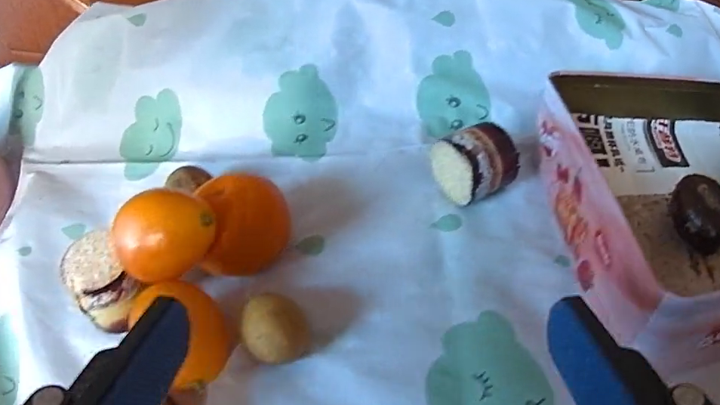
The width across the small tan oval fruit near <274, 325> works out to 2.4 centimeters.
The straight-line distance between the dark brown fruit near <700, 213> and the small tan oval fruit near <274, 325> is 18.6 centimeters.
